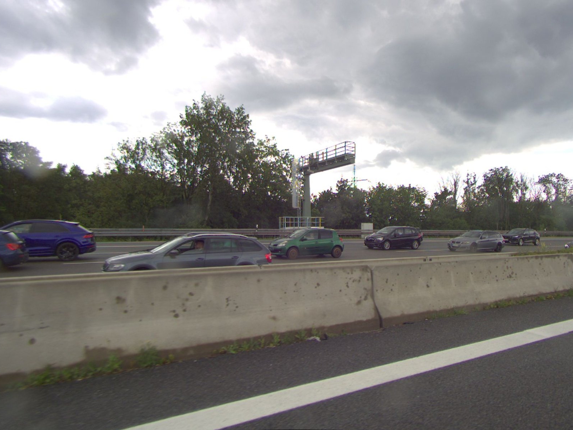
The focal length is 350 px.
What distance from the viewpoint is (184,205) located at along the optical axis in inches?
2284

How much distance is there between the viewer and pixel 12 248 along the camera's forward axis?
12191 millimetres

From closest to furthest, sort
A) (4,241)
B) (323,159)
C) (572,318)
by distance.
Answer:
(572,318) → (4,241) → (323,159)

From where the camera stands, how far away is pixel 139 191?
5690 centimetres

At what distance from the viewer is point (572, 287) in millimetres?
7415

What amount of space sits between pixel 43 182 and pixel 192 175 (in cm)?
3591

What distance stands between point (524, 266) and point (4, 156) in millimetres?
80229

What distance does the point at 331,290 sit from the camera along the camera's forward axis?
485 centimetres

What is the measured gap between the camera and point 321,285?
479 cm

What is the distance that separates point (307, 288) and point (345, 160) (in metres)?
26.7

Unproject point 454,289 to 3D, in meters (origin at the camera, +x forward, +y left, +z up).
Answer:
(5.94, -2.89, -1.24)

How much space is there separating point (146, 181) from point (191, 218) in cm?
1118

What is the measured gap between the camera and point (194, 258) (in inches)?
374

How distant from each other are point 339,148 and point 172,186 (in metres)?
33.6

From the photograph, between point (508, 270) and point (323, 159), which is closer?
point (508, 270)

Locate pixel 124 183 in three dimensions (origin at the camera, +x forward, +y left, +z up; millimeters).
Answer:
(49242, 22065, 4150)

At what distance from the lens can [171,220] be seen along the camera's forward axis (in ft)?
180

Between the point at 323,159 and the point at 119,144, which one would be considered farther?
the point at 119,144

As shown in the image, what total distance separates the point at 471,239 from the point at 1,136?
79.4m

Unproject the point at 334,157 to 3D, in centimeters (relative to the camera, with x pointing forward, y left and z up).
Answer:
(3096, -424, 491)

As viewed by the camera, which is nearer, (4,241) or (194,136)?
(4,241)

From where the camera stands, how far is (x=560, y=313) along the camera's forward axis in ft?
18.1

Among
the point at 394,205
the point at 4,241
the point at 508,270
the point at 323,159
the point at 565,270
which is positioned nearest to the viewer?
the point at 508,270
